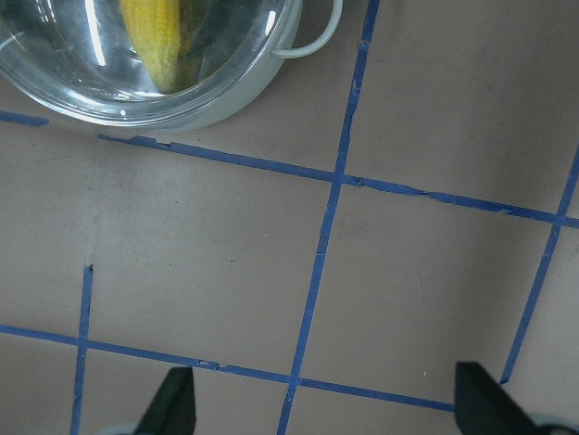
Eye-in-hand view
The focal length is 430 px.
Input: distance from camera to the surface at <310, 31>? No need to be exact.
Output: 410 mm
Input: In terms of distance from the camera, by what margin does the surface at <322, 260> exceed the surface at <141, 70>? No need to be exact.
Output: 110 mm
Input: Distance of the surface at <534, 70> from the lens? No need to be exact.
Output: 412 mm
Input: how far is it the surface at <310, 31> to the surface at <282, 425>
No need to be exact.
Output: 437 mm
